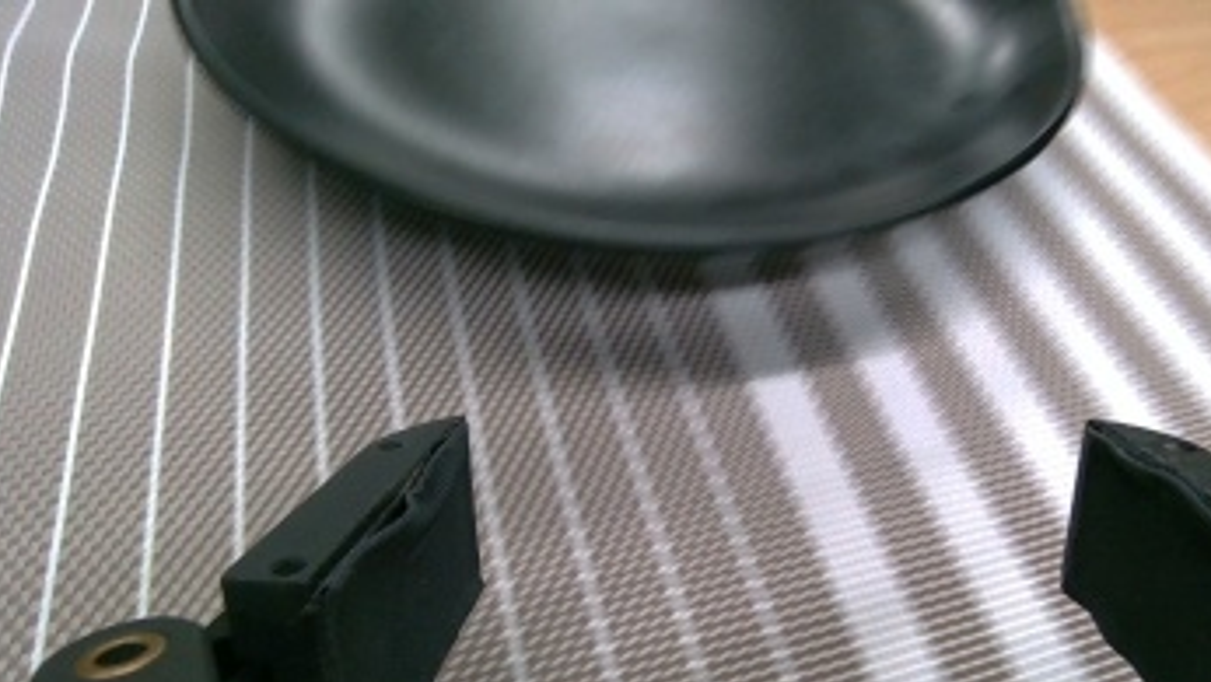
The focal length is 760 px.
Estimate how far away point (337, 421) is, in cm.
13.1
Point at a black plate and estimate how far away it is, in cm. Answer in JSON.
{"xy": [638, 124], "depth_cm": 18.2}
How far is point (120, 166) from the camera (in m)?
0.16
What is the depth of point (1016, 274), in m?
0.17
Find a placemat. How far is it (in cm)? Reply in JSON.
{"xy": [782, 655], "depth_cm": 11.6}
